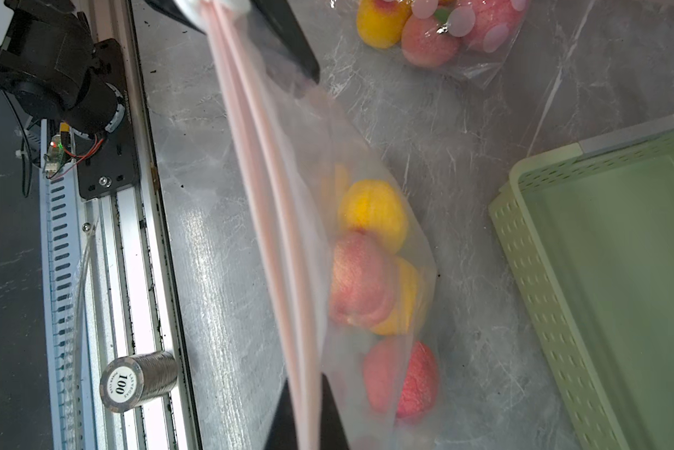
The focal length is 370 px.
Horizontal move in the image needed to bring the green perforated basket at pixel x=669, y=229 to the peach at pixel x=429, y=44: left.
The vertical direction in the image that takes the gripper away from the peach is down.
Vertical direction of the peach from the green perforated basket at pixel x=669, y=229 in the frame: up
